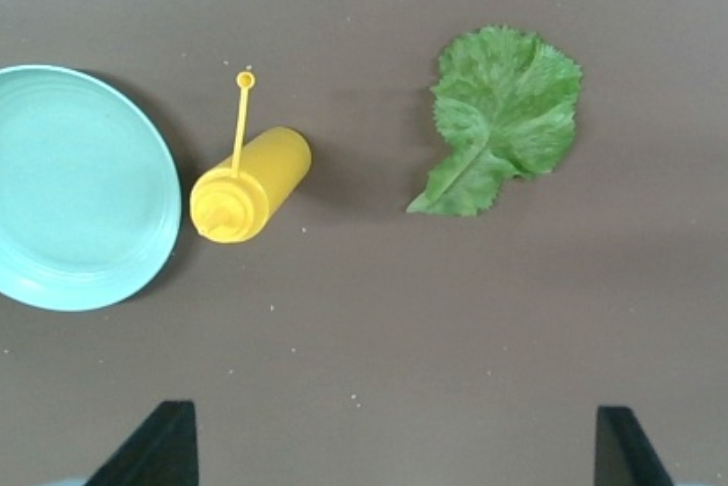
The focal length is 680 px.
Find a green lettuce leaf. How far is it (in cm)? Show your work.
Position in the image: (507, 90)
Opposite edges: (483, 211), (520, 31)
Size in the image = sqrt((520 - 483)^2 + (211 - 31)^2) = 184 px
Physical size: about 14.4 cm
Depth = focal length * physical size / size in the image = 680 * 14.4 / 184 = 53.2 cm
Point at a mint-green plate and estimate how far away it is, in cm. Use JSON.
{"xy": [50, 178], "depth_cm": 54.4}
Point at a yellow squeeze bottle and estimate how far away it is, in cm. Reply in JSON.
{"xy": [238, 196], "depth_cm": 39.9}
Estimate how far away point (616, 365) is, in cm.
59.1
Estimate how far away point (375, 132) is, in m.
0.542
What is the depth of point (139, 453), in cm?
12.5
